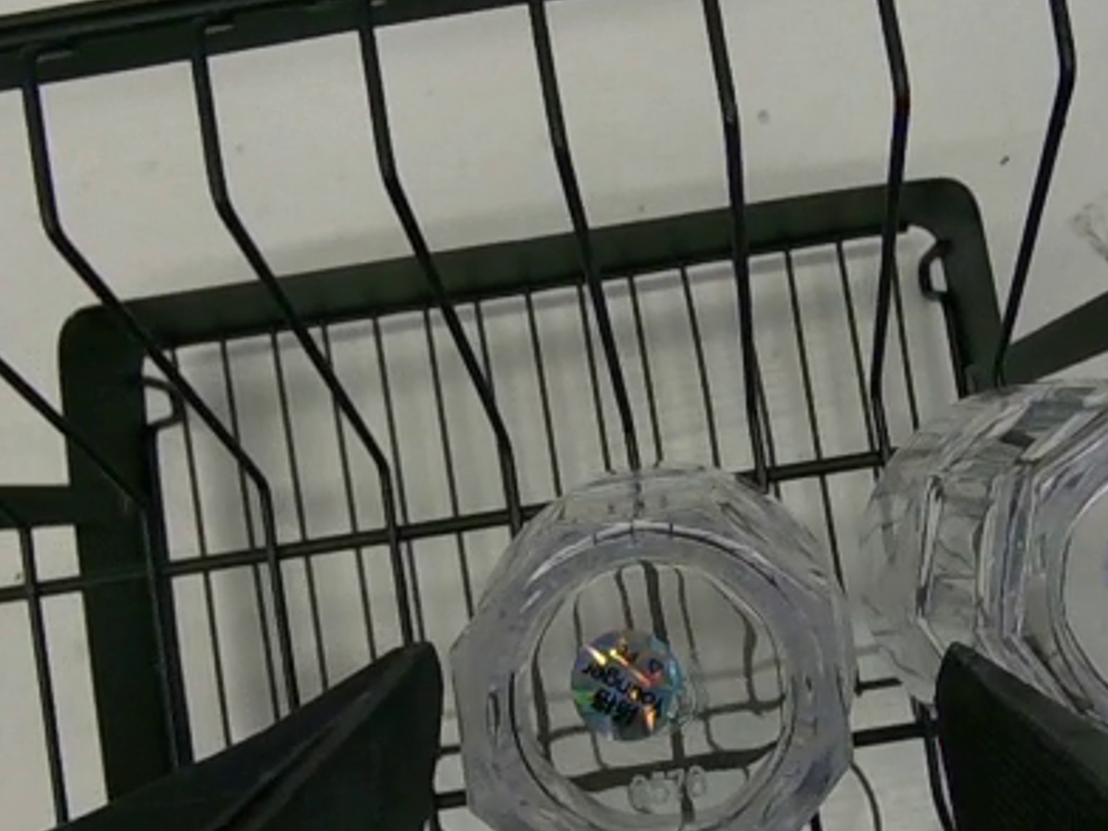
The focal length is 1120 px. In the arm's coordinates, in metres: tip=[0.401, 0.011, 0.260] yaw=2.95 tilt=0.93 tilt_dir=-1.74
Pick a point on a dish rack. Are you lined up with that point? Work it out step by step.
Dish rack: pixel (301, 450)
Going straight down, the gripper lands at: (678, 628)
Offset right in the image ≈ -0.141 m
Offset up in the image ≈ 0.046 m
Image right, in the arm's axes = (cos(yaw), sin(yaw)) = (cos(2.95), sin(2.95)) = (-0.982, 0.190)
Image up, in the arm's axes = (-sin(yaw), cos(yaw)) = (-0.190, -0.982)
Move = offset right × image right + offset up × image up = -0.141 × (-0.982, 0.190) + 0.046 × (-0.190, -0.982) = (0.130, -0.072) m
New position = tip + move = (0.401, 0.011) + (0.130, -0.072) = (0.531, -0.061) m
Length of the move = √(0.130² + (-0.072)²) = 0.149 m
Lined up (within 0.02 m)? 0.149 ≥ 0.02, so no
